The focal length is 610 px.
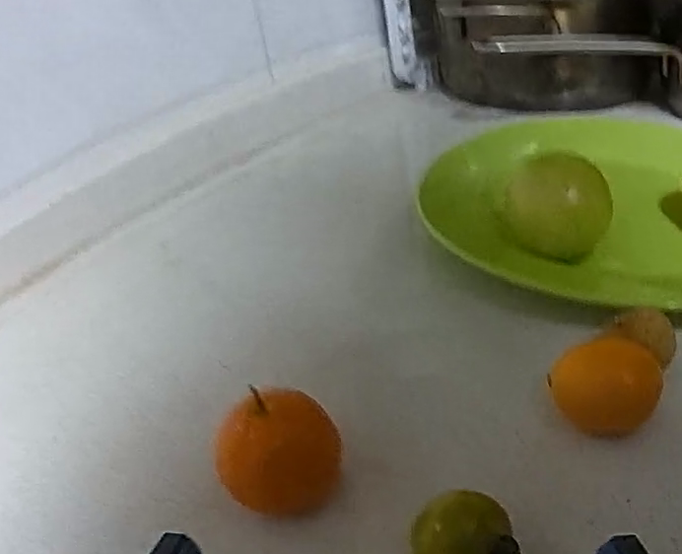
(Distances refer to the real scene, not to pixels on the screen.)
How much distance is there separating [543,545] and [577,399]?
0.048m

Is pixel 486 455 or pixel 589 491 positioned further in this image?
pixel 486 455

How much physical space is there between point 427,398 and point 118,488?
12.3 cm

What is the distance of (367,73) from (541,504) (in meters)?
0.455

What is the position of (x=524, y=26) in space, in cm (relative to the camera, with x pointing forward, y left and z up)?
(42.0, -13.3, 19.5)

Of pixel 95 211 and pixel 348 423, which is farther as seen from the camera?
pixel 95 211

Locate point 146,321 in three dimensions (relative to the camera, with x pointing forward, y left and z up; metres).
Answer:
(0.304, 0.101, -0.021)

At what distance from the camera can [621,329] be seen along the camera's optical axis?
201 millimetres

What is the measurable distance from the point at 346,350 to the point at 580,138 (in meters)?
0.234

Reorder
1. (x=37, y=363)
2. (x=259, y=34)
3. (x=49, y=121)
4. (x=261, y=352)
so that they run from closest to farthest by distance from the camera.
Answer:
(x=261, y=352) < (x=37, y=363) < (x=49, y=121) < (x=259, y=34)

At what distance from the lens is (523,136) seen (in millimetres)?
379

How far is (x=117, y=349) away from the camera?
11.37 inches

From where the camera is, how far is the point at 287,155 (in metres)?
0.469

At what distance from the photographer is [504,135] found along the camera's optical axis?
379mm

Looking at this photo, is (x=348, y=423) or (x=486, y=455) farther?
(x=348, y=423)

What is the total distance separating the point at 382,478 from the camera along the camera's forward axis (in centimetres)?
19.3

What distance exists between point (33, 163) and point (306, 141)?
0.216 metres

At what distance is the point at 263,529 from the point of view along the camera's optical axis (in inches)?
7.23

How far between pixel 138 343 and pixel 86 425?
0.180 ft

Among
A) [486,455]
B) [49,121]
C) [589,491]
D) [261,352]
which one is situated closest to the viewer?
[589,491]

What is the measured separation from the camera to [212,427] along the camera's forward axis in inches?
9.01

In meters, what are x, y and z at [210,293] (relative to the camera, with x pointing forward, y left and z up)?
(0.314, 0.068, -0.007)

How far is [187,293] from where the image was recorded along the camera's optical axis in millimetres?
321
